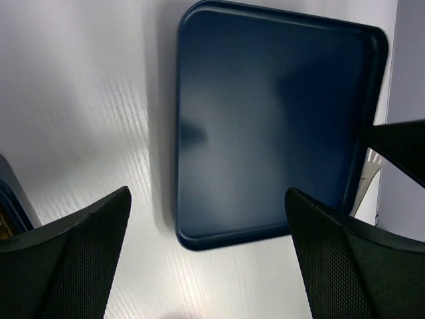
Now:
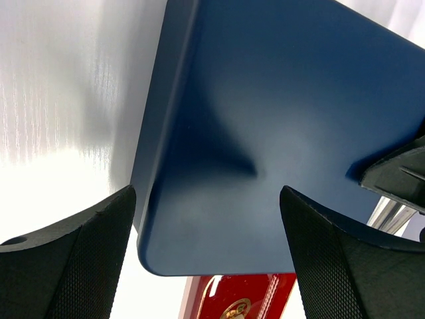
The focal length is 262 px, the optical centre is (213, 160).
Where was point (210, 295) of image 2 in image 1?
out of view
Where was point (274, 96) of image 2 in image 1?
out of view
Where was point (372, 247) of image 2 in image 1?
on the gripper
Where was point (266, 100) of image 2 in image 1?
out of view
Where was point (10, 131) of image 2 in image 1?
out of view
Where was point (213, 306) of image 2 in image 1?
out of view
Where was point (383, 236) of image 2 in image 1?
on the gripper
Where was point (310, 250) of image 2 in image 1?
on the gripper
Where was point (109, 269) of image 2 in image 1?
on the gripper
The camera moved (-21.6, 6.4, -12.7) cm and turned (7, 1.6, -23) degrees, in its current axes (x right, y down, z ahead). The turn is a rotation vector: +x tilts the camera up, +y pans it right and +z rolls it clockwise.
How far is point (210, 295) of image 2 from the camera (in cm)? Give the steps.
Same point in image 1: out of view, so can't triangulate
Depth by eye ≈ 30.8 cm
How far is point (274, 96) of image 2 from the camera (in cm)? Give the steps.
Same point in image 1: out of view, so can't triangulate
Depth by eye ≈ 14.7 cm
